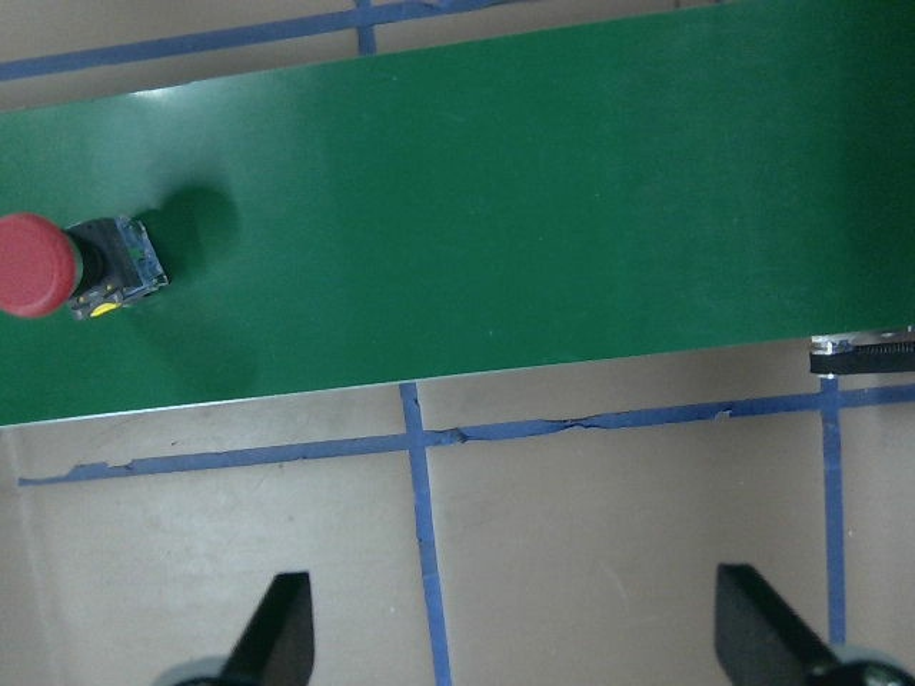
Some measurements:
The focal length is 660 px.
**Question:** Approach-axis distance from fingertips to the green conveyor belt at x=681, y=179, please.
**Answer:** 14.9 cm

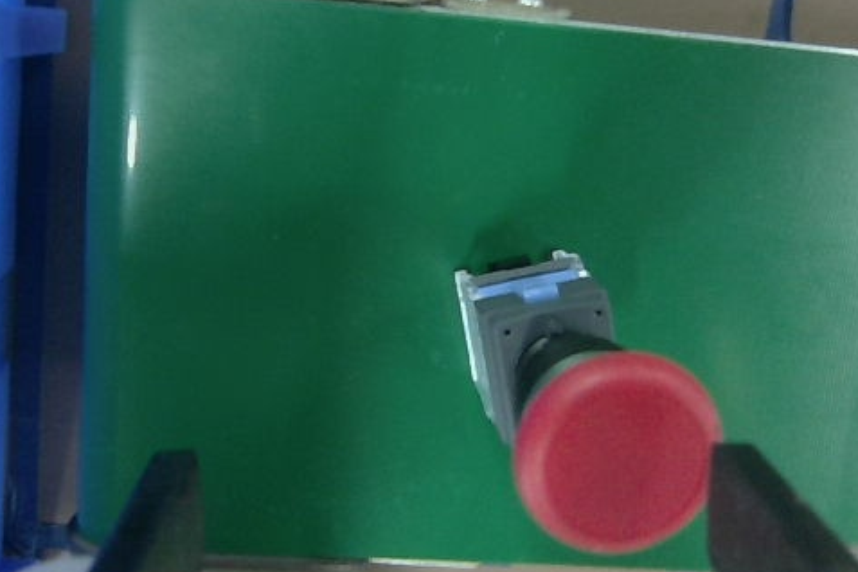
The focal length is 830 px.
**Question:** Approach-axis distance from fingertips to the red button, please.
**Answer:** 0.7 cm

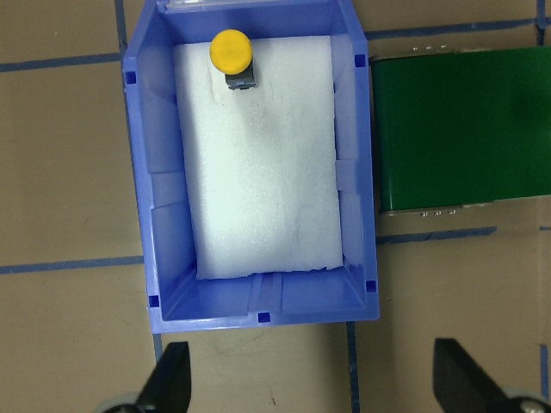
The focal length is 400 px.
**Question:** Approach-axis distance from fingertips to the yellow cap, please.
**Answer:** 21.1 cm

